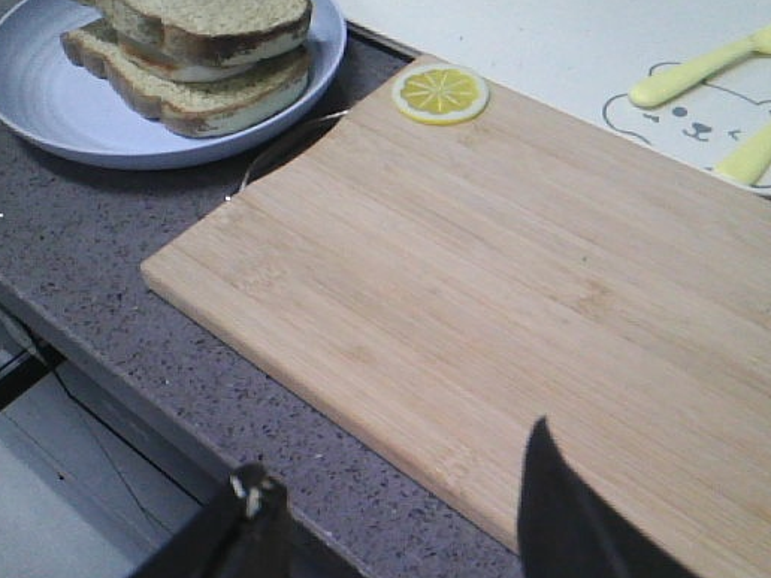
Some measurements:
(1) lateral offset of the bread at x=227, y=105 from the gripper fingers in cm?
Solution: left: 9.7
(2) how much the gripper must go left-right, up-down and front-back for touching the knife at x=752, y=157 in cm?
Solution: right: 20.5, up: 0.4, forward: 33.2
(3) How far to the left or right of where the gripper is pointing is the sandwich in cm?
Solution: left: 10.8
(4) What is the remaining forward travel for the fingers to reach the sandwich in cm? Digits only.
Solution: 34.0
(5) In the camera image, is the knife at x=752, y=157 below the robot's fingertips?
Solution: no
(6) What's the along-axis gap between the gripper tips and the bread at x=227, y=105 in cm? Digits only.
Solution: 35.0
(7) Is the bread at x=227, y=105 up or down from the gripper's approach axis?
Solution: up
